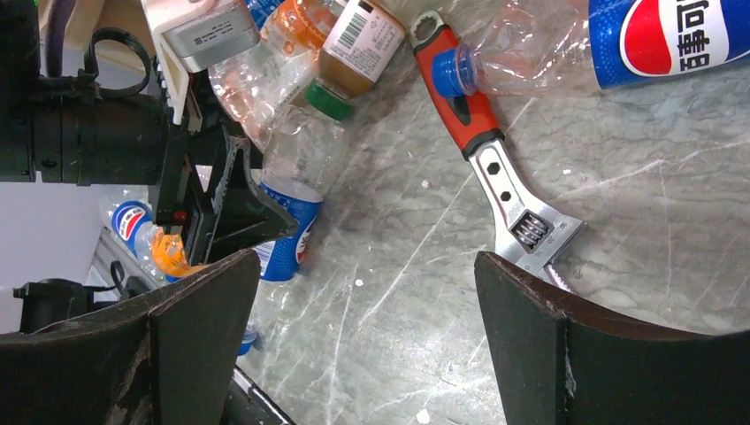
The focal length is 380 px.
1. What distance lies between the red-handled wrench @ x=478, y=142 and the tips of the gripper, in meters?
The fingertips are 0.138 meters from the red-handled wrench @ x=478, y=142.
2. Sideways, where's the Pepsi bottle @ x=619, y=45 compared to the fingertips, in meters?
It comes to 0.114 meters right.
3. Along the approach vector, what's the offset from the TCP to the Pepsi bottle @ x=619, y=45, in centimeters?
Close to 8.9 centimeters.
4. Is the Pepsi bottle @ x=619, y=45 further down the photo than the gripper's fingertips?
No.
